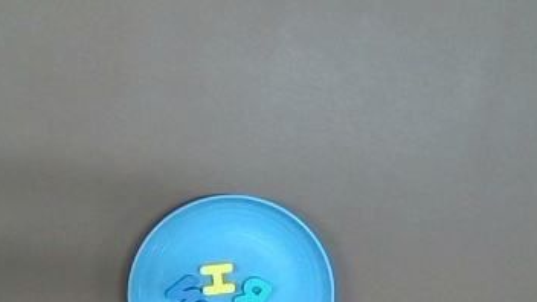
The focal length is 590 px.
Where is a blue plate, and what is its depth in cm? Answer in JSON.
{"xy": [231, 284], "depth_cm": 57.3}
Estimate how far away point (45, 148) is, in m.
0.556
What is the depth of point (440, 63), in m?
0.550
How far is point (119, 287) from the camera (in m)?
0.583
